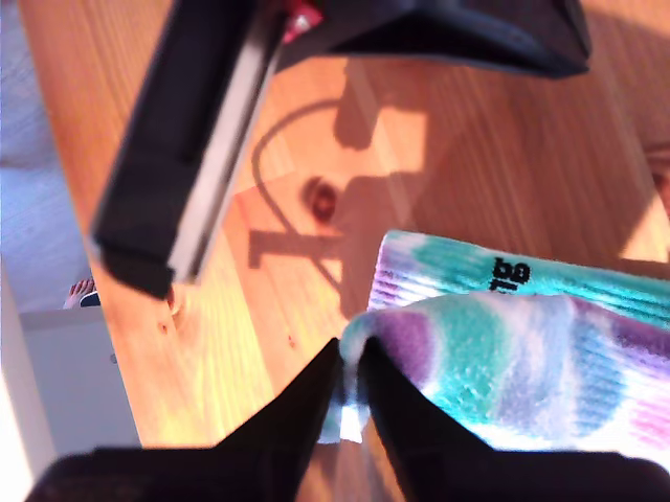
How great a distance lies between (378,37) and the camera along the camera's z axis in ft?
0.376

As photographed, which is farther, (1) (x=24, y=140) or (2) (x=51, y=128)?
(1) (x=24, y=140)

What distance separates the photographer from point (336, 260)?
0.756 ft

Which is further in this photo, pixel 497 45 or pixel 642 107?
pixel 642 107

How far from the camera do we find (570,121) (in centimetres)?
19.8

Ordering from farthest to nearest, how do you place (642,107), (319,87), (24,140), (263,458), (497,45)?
(24,140) → (319,87) → (642,107) → (497,45) → (263,458)

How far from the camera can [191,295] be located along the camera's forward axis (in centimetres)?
25.5

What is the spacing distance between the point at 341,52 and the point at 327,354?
0.239ft

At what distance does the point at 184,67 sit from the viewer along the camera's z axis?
73 millimetres

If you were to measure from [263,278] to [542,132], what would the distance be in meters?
0.146

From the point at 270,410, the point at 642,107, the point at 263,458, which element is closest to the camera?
the point at 263,458

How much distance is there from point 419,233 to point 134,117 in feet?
0.534

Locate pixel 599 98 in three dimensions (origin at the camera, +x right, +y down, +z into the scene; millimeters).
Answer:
(105, -62, 195)

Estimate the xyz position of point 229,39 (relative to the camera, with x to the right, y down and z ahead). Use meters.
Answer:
(-0.018, -0.034, 0.076)

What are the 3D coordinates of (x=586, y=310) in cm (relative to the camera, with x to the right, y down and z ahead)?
(7.2, 1.7, 14.1)

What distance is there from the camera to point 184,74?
73 mm

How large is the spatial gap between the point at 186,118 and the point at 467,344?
90 mm

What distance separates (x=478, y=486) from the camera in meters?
0.052

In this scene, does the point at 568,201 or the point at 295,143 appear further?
the point at 295,143

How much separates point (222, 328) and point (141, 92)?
0.194 meters

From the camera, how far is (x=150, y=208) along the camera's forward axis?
0.228ft

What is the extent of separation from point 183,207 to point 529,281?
15.7 centimetres

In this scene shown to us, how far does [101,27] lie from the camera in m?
0.266
